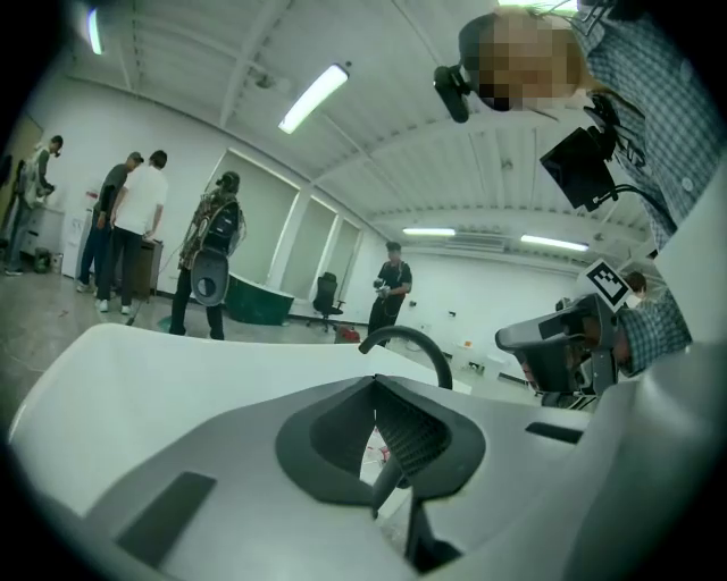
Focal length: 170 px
Query: Compute the depth of the spot at pixel (422,289) in camera coordinates.
Result: 4.61 m.
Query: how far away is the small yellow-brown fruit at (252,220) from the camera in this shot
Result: There isn't a small yellow-brown fruit in this view.
Query: spout visible? True or false?
Result: True.
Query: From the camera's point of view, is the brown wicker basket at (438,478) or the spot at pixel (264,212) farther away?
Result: I can't find the brown wicker basket in this picture.
